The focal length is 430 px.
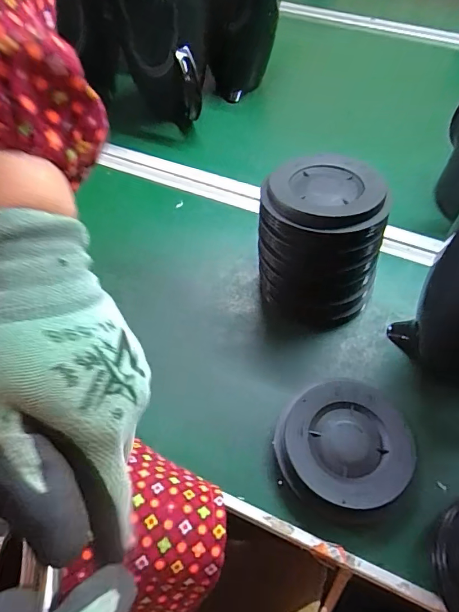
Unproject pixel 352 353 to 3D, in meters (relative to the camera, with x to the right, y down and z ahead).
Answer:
(0.127, 0.049, 0.446)

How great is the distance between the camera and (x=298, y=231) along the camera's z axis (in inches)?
15.17

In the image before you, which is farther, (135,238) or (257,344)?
(135,238)

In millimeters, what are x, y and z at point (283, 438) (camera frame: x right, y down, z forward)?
(47, 114, 374)

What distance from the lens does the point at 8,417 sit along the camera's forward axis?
0.523ft

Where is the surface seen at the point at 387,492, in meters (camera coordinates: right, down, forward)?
(0.128, 0.151, 0.349)

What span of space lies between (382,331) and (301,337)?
0.09m

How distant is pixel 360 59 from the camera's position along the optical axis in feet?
2.86

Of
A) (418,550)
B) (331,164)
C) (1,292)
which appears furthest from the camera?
(331,164)

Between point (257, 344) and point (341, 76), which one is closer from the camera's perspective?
point (257, 344)

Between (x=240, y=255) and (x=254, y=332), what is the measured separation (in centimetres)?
10.7

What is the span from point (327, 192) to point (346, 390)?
18.5cm

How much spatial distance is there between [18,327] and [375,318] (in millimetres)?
386

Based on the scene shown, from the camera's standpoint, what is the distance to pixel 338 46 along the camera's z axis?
0.87m

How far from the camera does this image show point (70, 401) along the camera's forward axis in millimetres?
166

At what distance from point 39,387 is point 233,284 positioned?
1.148 ft

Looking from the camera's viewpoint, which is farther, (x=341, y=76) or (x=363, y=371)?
(x=341, y=76)

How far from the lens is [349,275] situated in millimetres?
414

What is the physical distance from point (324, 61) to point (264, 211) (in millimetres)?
651

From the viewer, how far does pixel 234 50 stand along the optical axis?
729 millimetres

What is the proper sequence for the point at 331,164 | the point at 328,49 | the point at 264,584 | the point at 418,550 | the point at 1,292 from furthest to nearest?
the point at 328,49 > the point at 264,584 > the point at 331,164 > the point at 418,550 > the point at 1,292

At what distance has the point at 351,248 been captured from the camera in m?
0.39

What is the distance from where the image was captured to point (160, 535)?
0.27 metres
